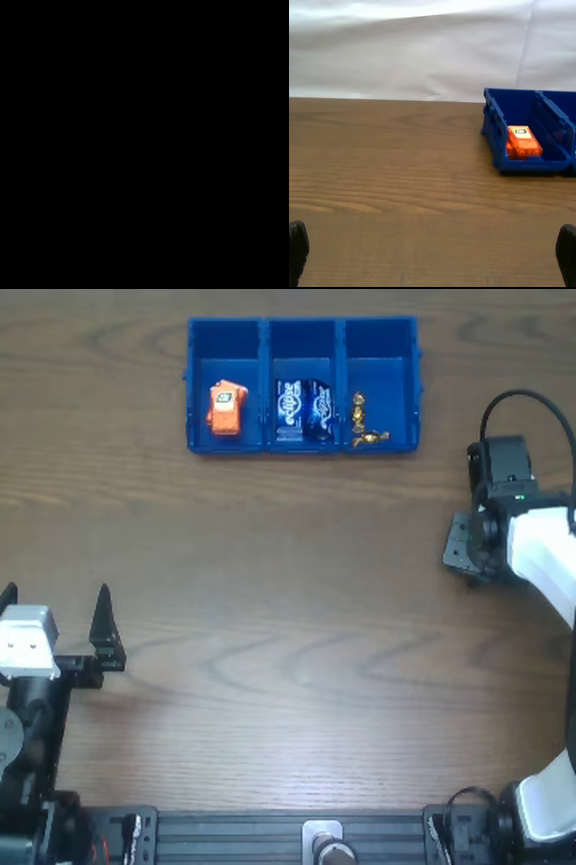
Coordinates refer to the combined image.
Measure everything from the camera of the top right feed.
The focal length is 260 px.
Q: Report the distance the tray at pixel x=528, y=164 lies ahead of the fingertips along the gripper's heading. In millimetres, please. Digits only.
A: 249
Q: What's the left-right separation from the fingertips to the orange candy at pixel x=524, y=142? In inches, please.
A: right by 5.0
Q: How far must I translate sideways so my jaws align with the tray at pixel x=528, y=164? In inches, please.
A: right by 5.0
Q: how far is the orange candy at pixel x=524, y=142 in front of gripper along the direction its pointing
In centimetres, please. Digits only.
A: 28.3
